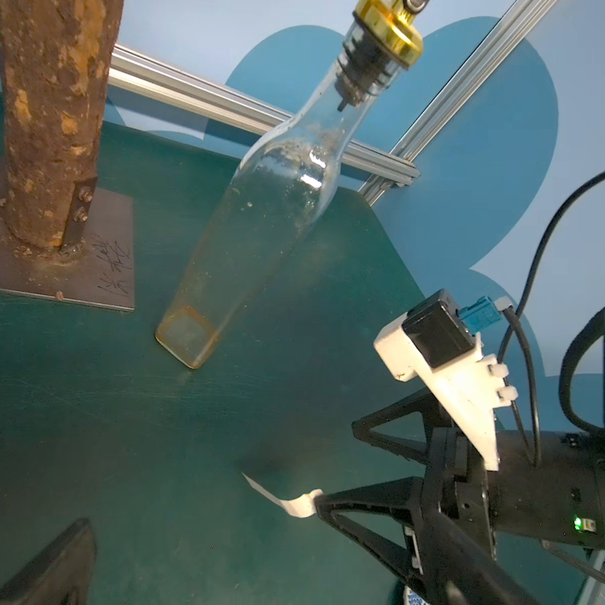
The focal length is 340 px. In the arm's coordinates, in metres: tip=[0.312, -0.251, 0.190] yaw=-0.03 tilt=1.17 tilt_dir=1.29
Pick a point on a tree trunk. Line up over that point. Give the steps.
Tree trunk: pixel (51, 130)
Where the gripper would land: (116, 562)
Error right in the image ≈ -0.113 m
Error up in the image ≈ 0.201 m
Image right, in the arm's axes = (cos(yaw), sin(yaw)) = (cos(-0.03), sin(-0.03)) = (1.000, -0.030)
Image up, in the arm's axes = (-sin(yaw), cos(yaw)) = (0.030, 1.000)
Move = error right · image right + error up · image up = -0.113 · (1.000, -0.030) + 0.201 · (0.030, 1.000) = (-0.107, 0.204) m
New position = tip + move = (0.312, -0.251) + (-0.107, 0.204) = (0.205, -0.047) m
Distance to move = √((-0.107)² + 0.204²) = 0.230 m
Lined up before the move (within 0.02 m)? 0.230 ≥ 0.02, so no
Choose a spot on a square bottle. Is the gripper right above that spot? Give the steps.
Square bottle: pixel (264, 210)
Where the gripper would land: (116, 562)
Error right in the image ≈ 0.010 m
Error up in the image ≈ 0.149 m
Image right, in the arm's axes = (cos(yaw), sin(yaw)) = (cos(-0.03), sin(-0.03)) = (1.000, -0.030)
Image up, in the arm's axes = (-sin(yaw), cos(yaw)) = (0.030, 1.000)
Move = error right · image right + error up · image up = 0.010 · (1.000, -0.030) + 0.149 · (0.030, 1.000) = (0.014, 0.149) m
New position = tip + move = (0.312, -0.251) + (0.014, 0.149) = (0.326, -0.102) m
Distance to move = √(0.014² + 0.149²) = 0.150 m
Lined up (within 0.02 m)? 0.150 ≥ 0.02, so no
